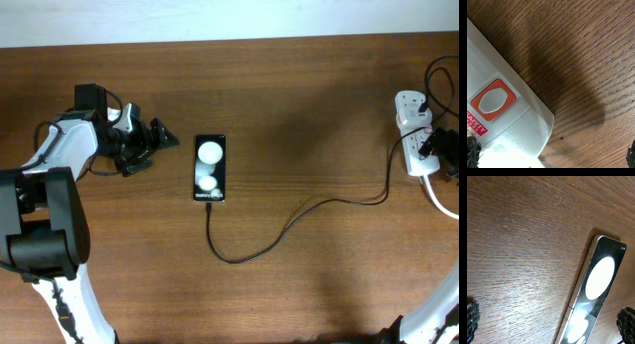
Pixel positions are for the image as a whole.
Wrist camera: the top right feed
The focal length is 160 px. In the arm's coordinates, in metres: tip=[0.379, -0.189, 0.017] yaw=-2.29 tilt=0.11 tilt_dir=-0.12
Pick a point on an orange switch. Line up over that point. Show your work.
Orange switch: pixel (493, 100)
Where the gripper would land: (557, 121)
Offset right in the picture ≈ -0.036 m
Offset up in the picture ≈ 0.027 m
Picture right, in the arm's axes = (cos(yaw), sin(yaw)) = (cos(-2.29), sin(-2.29)) = (-0.659, -0.752)
Picture up, in the arm's axes = (-sin(yaw), cos(yaw)) = (0.752, -0.659)
Move = offset right * picture right + offset up * picture up = -0.036 * (-0.659, -0.752) + 0.027 * (0.752, -0.659) = (0.044, 0.009) m
Goal = tip + move = (0.379, -0.189) + (0.044, 0.009) = (0.423, -0.180) m
Length of the move = sqrt(0.044^2 + 0.009^2) = 0.045 m
Lined up before moving (within 0.02 m)? 0.045 >= 0.02, so no
